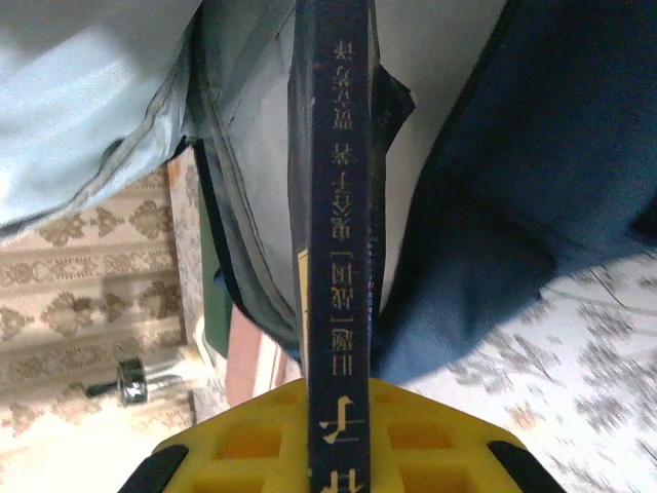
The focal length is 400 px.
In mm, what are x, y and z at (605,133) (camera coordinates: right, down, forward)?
(80, -33, 115)

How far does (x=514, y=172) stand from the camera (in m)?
0.132

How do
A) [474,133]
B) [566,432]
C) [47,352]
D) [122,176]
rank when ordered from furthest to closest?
[47,352], [122,176], [566,432], [474,133]

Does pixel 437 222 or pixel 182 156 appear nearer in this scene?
pixel 437 222

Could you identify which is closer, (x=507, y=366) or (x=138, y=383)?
(x=507, y=366)

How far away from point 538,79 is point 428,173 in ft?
0.147

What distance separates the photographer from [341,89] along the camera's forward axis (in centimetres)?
6.0

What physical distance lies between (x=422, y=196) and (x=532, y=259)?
1.73 inches

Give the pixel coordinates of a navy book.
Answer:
(336, 205)

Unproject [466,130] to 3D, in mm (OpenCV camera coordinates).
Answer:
(46, -39, 135)

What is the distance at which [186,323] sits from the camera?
0.643 metres

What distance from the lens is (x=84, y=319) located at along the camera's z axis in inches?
24.82

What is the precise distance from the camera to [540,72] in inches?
4.84

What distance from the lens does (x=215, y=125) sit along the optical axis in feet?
1.080

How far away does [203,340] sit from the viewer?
0.532 meters

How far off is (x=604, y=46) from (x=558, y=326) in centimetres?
11.1

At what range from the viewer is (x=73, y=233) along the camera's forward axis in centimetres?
62.9

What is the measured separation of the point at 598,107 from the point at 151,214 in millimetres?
703
